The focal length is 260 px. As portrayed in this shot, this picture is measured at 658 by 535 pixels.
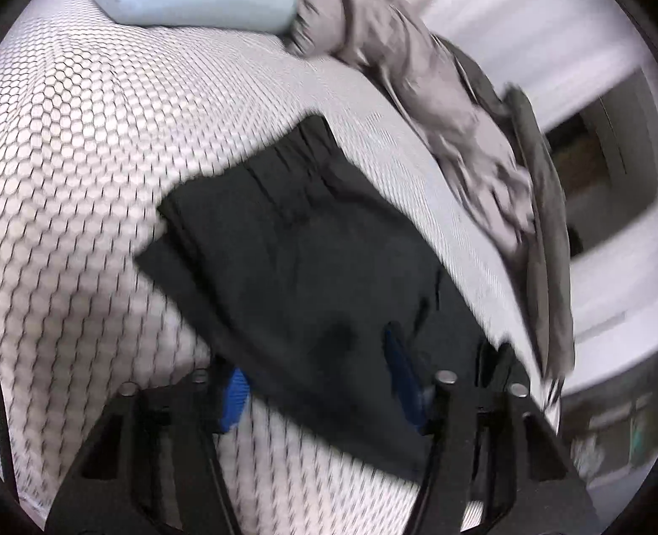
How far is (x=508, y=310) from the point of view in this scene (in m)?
0.520

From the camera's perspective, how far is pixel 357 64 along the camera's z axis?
50.2cm

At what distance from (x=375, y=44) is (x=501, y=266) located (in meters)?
0.672

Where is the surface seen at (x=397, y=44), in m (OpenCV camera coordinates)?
(0.180, -0.571, 0.468)

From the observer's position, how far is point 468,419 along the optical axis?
2.20 inches

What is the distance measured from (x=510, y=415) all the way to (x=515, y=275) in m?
0.812

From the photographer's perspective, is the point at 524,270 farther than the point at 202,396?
Yes

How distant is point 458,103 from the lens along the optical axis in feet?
1.697

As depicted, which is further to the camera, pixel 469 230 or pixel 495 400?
pixel 469 230

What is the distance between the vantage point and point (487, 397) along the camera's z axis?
65 mm

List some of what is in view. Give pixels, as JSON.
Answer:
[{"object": "pants", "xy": [288, 247]}]

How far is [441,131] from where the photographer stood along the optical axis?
1.769 feet

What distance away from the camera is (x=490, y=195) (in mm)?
549

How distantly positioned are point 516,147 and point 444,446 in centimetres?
94.2

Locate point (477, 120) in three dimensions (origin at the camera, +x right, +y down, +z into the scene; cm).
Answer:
(39.3, -38.3, 52.3)

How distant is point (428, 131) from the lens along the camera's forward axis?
0.555m

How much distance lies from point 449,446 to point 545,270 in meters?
0.739

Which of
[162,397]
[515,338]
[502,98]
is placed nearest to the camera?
[162,397]
